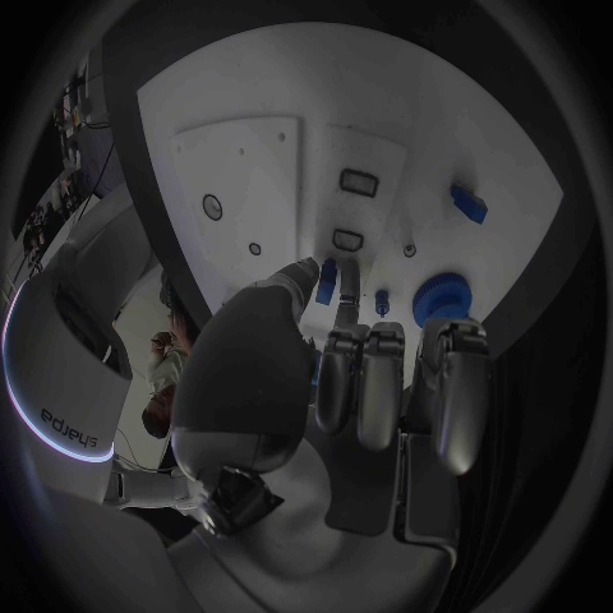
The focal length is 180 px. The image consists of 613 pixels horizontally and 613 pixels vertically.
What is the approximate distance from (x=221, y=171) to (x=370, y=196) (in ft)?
0.366

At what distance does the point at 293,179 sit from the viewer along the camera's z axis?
105 millimetres

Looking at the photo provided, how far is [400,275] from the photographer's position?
0.143 m

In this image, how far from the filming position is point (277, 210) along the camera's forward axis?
12.3 centimetres

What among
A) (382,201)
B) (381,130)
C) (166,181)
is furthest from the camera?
(166,181)

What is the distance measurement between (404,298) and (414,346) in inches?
3.15

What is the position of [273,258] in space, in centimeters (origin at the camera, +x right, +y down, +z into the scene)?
(-3.2, -3.6, 15.6)

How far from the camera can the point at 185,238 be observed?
0.173m

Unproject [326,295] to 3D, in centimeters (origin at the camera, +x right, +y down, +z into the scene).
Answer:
(1.4, -0.8, 13.3)

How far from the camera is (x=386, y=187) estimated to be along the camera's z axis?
0.094m

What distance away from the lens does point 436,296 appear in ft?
0.431

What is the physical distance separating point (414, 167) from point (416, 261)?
0.064 meters

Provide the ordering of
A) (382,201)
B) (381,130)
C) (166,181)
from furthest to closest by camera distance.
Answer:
(166,181)
(382,201)
(381,130)

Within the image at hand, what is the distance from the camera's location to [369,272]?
141 mm

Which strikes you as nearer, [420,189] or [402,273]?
[420,189]

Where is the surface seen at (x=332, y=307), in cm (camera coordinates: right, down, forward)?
(2.7, -0.1, 19.1)

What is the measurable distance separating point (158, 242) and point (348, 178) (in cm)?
26.4

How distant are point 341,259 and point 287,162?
0.073 meters

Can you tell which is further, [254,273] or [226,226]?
[254,273]

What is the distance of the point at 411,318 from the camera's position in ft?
0.569

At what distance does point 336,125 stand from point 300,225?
67 millimetres

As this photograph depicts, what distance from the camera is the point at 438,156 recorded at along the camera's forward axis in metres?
0.075

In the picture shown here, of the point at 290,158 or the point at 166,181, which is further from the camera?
the point at 166,181
